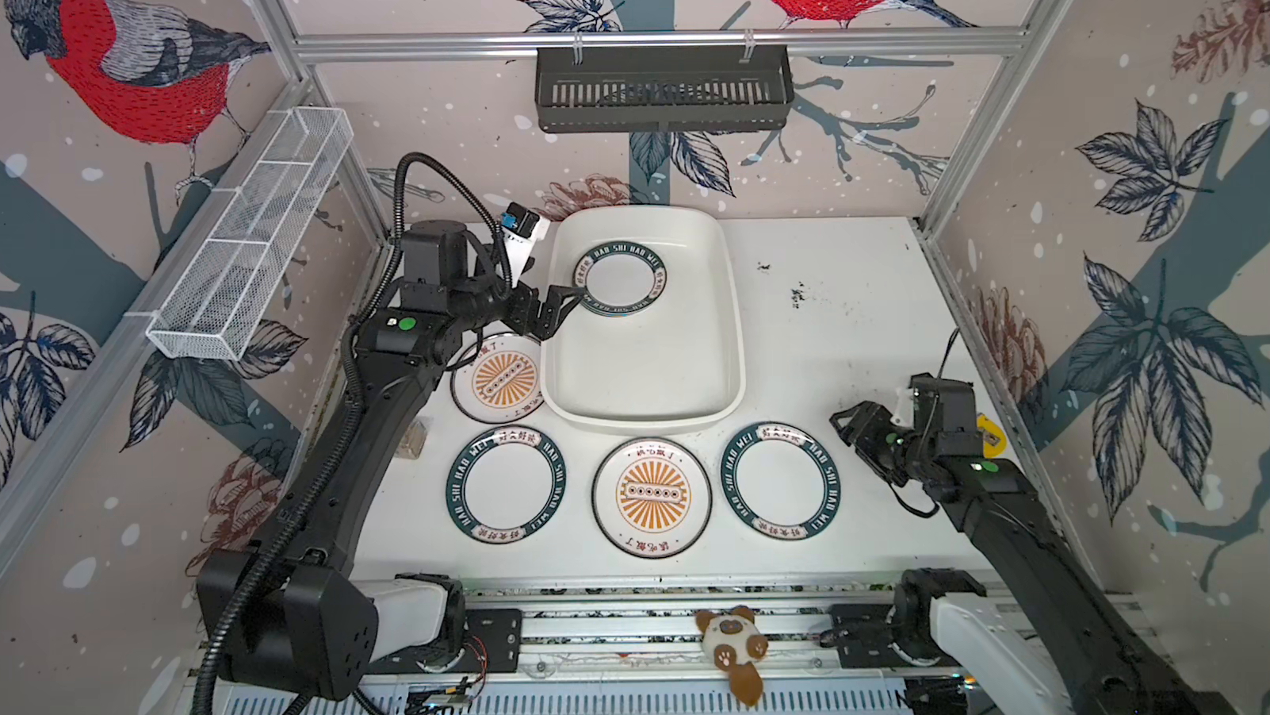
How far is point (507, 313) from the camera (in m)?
0.681
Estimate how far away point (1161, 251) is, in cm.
70.7
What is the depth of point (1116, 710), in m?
0.392
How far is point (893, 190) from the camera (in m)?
1.207
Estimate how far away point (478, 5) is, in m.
0.916
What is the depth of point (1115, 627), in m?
0.448
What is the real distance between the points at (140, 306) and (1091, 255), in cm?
122.5
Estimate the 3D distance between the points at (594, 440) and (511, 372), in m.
0.196
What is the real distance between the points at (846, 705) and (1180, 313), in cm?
61.9
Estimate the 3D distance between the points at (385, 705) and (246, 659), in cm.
39.2
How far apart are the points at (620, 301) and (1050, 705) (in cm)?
77.0
